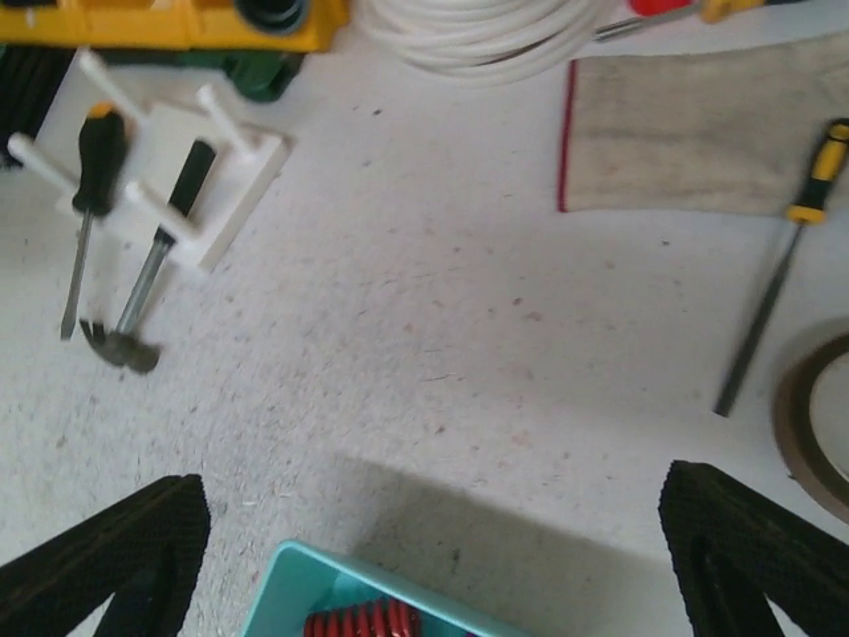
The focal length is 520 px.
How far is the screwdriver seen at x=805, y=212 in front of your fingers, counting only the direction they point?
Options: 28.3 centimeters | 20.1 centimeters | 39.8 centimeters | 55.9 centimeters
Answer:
20.1 centimeters
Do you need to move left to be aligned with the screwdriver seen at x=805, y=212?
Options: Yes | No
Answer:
No
